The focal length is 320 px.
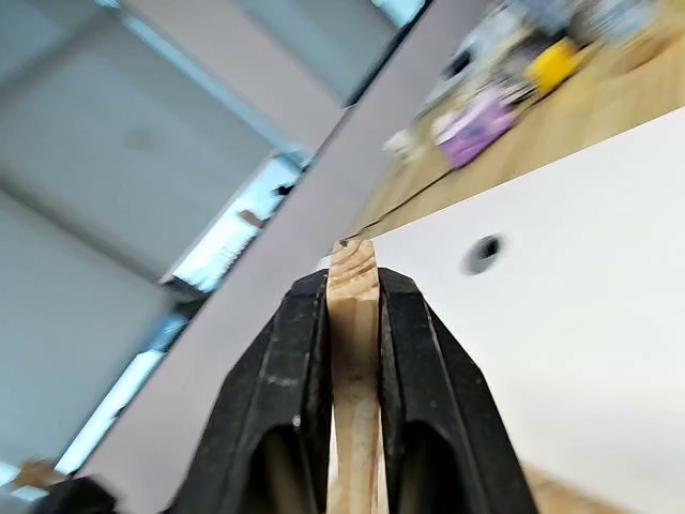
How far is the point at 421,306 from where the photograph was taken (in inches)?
2.84

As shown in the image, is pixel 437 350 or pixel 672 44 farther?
pixel 672 44

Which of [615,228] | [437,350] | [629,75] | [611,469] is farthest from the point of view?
[629,75]

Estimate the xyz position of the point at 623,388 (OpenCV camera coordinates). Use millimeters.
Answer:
(176, 76, 208)

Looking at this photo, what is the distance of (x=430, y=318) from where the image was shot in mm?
69

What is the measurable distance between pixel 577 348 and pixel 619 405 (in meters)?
0.051

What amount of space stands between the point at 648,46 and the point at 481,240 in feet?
1.057

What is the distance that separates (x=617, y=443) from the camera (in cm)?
19.3

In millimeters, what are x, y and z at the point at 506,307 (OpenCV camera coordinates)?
(160, 39, 329)

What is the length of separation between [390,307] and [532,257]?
32.5 cm

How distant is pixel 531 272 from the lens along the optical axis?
330mm

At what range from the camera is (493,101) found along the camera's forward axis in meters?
0.585

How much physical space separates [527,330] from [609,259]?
0.087 metres

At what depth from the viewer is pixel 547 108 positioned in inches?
20.69

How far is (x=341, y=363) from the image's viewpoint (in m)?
0.080

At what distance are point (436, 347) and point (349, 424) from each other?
0.142 ft

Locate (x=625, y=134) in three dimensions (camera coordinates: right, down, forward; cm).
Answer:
(28.5, -13.9, 33.2)

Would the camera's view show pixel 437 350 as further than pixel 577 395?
No

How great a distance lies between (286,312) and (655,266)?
289mm

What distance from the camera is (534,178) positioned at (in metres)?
0.417

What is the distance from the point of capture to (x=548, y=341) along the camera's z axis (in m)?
0.270

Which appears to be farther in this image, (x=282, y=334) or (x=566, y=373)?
(x=566, y=373)

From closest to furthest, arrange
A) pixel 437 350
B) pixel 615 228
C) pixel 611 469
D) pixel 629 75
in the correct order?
1. pixel 437 350
2. pixel 611 469
3. pixel 615 228
4. pixel 629 75
